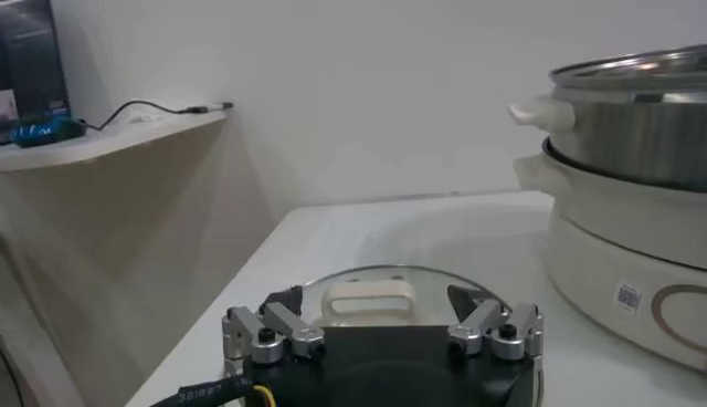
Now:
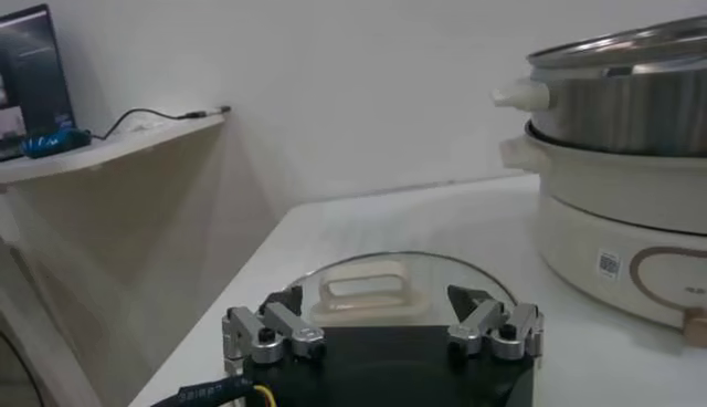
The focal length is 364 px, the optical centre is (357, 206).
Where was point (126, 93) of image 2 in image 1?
[125, 83]
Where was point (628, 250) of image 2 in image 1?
[651, 285]
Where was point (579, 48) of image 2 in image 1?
[603, 66]
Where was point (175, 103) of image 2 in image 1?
[175, 96]
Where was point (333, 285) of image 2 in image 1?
[335, 303]
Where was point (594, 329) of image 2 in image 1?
[608, 363]
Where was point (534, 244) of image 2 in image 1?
[542, 266]
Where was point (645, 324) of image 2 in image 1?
[663, 362]
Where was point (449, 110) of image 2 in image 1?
[457, 120]
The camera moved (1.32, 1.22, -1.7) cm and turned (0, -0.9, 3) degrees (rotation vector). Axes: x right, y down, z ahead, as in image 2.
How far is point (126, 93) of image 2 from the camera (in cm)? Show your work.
Same point in image 1: (125, 83)
Lens distortion: small
With the camera's turn undone = (125, 83) rotated by (0, 0.9, -3) degrees = (127, 96)
Disparity in y = 96 - 93 = 3 px, too small to triangulate
Depth ≈ 74.2 cm
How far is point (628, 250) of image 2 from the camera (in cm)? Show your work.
Same point in image 1: (651, 285)
Lens distortion: small
With the camera's turn undone = (651, 285) rotated by (0, 0.9, -3) degrees = (664, 270)
Disparity in x = 664 - 628 = 36 px
Pixels from centre = 664 - 357 = 307 px
Depth = (focal length · move right - pixels from centre · move ahead) / disparity = (364 · 1.32 - 307 · (-1.7)) / 36 = (480.48 - (-521.9)) / 36 = 1002.38 / 36 = 27.8 cm
